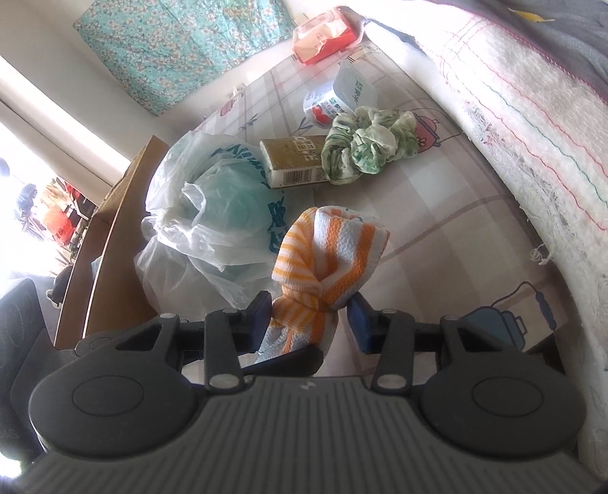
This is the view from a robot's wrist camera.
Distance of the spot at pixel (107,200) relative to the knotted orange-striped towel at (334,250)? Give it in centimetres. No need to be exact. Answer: They're about 61 cm apart.
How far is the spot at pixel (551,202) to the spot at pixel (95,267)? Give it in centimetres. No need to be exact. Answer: My estimate is 63 cm.
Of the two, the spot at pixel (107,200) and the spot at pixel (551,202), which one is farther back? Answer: The spot at pixel (107,200).
